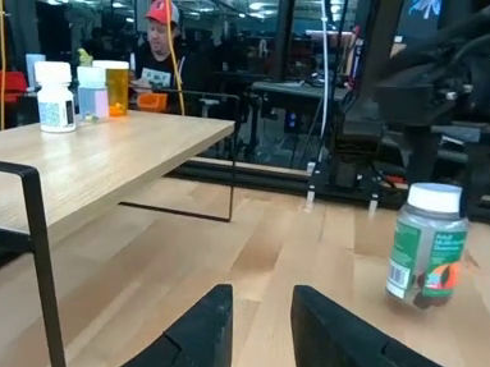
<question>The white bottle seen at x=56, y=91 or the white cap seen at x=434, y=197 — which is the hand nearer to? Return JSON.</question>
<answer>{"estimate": "white cap"}</answer>
